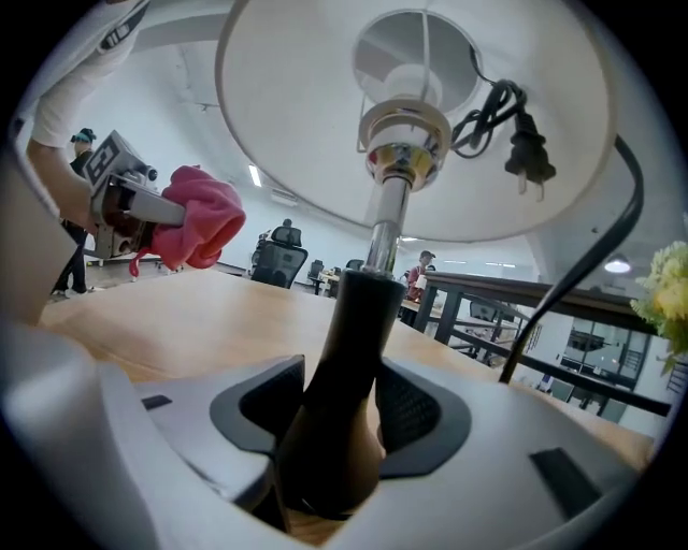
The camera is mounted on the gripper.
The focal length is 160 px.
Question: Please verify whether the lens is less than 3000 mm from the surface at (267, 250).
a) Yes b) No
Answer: a)

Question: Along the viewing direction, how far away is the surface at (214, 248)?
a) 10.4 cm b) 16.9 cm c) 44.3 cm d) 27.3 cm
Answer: b)

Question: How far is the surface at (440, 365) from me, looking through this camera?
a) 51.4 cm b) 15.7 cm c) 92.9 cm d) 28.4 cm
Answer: d)

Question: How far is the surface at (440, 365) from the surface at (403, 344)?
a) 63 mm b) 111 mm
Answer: b)

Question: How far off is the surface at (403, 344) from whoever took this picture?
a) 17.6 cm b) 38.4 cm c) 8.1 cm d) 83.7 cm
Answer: b)

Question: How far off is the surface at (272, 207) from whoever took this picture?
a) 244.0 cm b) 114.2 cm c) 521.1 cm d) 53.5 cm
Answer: c)

